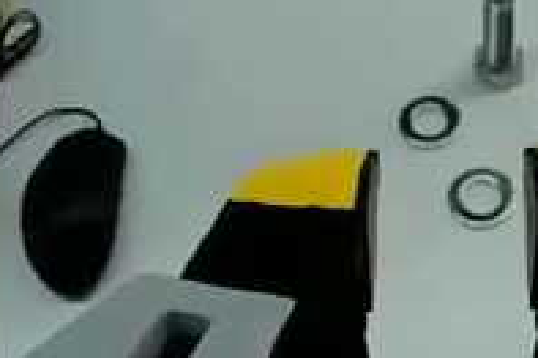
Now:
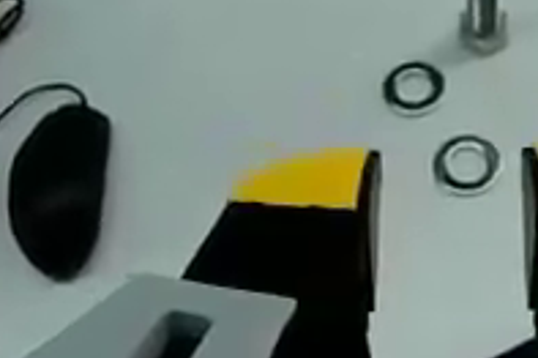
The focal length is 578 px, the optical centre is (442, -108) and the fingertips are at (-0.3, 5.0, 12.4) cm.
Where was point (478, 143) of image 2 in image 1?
[492, 176]
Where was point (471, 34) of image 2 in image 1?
[486, 69]
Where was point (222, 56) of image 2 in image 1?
[238, 83]
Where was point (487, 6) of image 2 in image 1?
[503, 42]
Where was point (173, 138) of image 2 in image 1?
[188, 162]
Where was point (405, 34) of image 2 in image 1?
[421, 66]
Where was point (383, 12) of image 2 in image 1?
[398, 41]
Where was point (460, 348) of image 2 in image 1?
out of view
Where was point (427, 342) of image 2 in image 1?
out of view
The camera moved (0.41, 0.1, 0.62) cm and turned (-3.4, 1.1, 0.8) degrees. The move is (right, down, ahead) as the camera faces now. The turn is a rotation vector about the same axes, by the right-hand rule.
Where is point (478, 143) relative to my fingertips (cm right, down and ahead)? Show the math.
Match in image 1: (492, 176)
Lens distortion: too large to triangulate
Depth by eye ≈ 29.3 cm
Right of the camera ≈ 1.9 cm
Down from the camera ≈ 13.6 cm
Offset = (right, down, depth) - fingertips = (1.9, 13.6, 29.3) - (-0.3, 5.0, 12.4) = (2.2, 8.6, 16.9) cm
Would closing now pinch that exact spot? no
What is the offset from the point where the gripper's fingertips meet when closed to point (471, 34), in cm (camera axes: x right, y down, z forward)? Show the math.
Match in image 1: (486, 69)
Lens distortion: small
With the camera's turn undone = (486, 69) rotated by (3.4, -1.1, -0.8) degrees = (476, 31)
Shift in x = 476 - 471 = 5 px, too small to triangulate
Depth by eye ≈ 34.2 cm
Right of the camera ≈ 1.7 cm
Down from the camera ≈ 8.6 cm
Offset = (right, down, depth) - fingertips = (1.7, 8.6, 34.2) - (-0.3, 5.0, 12.4) = (2.0, 3.6, 21.8) cm
Would closing now pinch that exact spot? no
